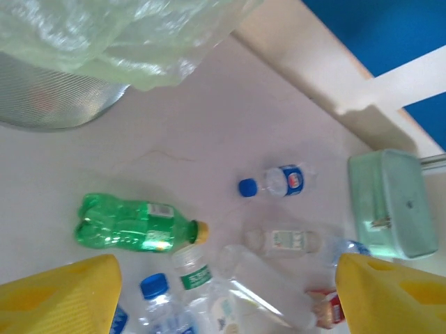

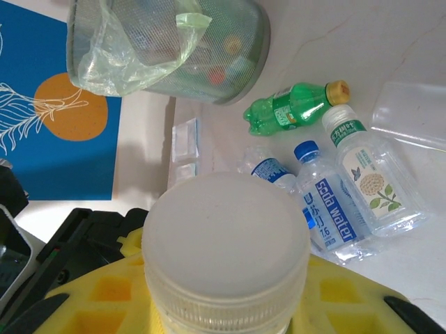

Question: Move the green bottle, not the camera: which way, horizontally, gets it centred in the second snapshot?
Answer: left

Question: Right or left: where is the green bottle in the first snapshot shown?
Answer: left

